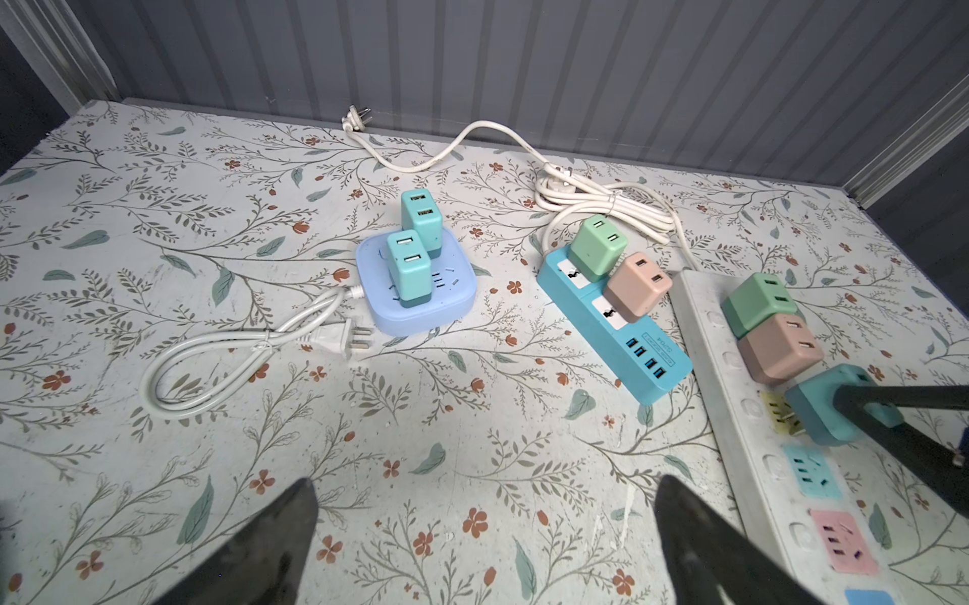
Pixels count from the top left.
Q1. Which way should the wrist camera pan, left or right, to bring the blue power strip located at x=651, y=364 to the middle of the image?
(A) left (B) right
A1. B

Q2. If the image were flipped so that left becomes right, which side of the blue power strip would the teal plug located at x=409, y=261 be on, left or right?
(A) left (B) right
A2. B

Q3. Should an alarm that triggers when the teal plug is right of the gripper in the camera view stay silent?
(A) no (B) yes
A3. B

